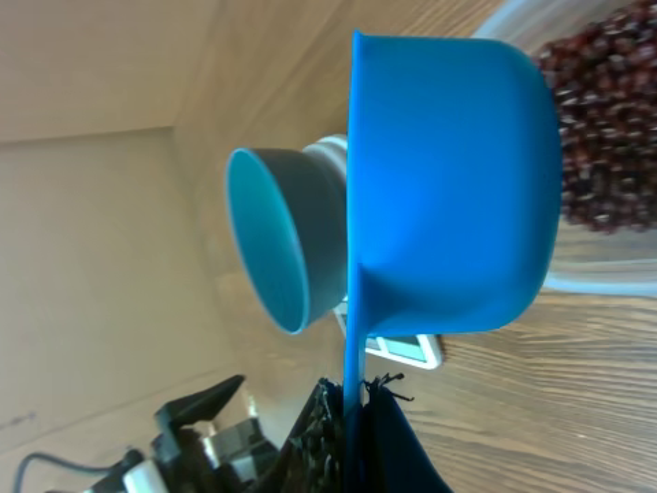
The depth of the surface at (10, 310) is 38.4 in.
Of the surface at (39, 384) and the surface at (263, 237), the more distant from the viewpoint is the surface at (39, 384).
The camera is separated from the surface at (123, 266) by 42.4 in.
With the surface at (620, 26) set to zero depth, the surface at (99, 39) sits at 19.1 in.
From the lens, the surface at (126, 306) is about 42.5 in away.
A straight line from the surface at (263, 237) to the surface at (620, 26) would be 14.5 in long.
